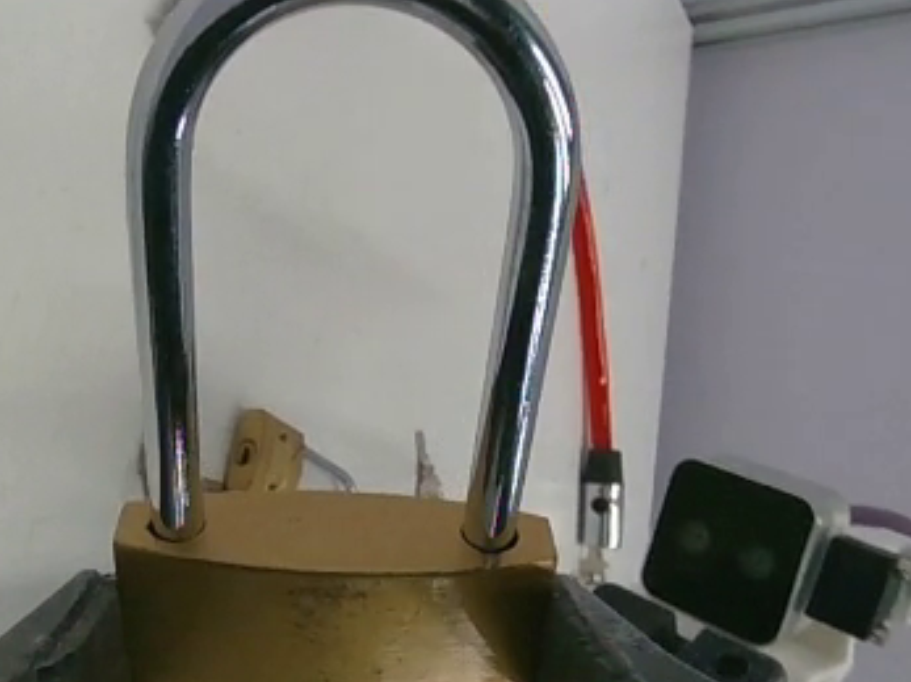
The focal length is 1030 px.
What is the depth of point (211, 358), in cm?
33.2
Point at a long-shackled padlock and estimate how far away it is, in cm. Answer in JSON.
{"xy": [329, 641], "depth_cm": 12.9}
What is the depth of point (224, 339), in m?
0.338
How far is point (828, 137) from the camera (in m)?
0.785
